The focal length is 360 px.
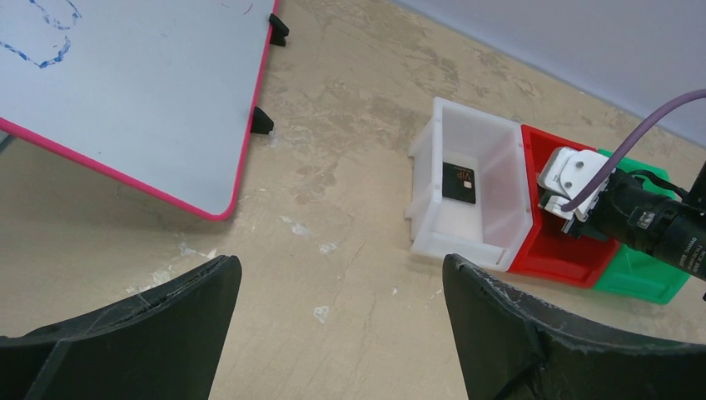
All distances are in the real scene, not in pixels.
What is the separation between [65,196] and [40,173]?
0.108 ft

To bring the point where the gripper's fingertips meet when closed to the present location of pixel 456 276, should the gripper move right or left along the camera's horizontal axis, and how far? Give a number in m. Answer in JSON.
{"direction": "right", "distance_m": 0.043}

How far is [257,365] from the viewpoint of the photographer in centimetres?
32.4

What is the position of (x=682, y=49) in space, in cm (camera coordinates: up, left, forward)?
(25.3, -53.2, 58.3)

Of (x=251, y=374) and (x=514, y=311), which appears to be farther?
(x=251, y=374)

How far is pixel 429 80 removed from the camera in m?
0.548

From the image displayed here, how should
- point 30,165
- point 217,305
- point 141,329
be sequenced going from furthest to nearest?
point 30,165
point 217,305
point 141,329

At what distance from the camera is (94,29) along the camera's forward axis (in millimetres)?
262

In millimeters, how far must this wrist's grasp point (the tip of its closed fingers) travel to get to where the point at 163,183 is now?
215

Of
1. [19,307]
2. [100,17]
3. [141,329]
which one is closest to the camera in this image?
[141,329]

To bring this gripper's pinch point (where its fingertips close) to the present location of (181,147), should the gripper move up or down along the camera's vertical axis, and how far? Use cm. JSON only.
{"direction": "up", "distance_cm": 7.4}

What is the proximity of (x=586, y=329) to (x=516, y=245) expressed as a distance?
34.7cm

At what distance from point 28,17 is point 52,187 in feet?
0.552

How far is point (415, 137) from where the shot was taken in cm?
49.0

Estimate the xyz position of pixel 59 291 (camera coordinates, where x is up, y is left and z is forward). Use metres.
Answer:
(-0.075, 0.256, 0.303)

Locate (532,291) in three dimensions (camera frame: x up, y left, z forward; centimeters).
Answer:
(-10.9, -21.7, 44.2)

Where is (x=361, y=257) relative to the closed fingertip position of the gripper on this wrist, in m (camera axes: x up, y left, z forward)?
(-0.034, -0.011, 0.248)

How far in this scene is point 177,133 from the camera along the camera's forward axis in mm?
312

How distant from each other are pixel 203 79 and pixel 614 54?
67.3cm

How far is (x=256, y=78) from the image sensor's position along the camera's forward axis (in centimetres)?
41.6

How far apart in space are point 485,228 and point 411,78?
0.250m

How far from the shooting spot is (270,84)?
0.456m

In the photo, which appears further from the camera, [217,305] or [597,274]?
[597,274]

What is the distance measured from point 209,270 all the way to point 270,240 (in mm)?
258

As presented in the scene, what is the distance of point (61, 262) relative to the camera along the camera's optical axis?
1.022 feet

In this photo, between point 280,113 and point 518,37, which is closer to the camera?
point 280,113

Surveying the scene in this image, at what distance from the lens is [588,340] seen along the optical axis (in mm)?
63
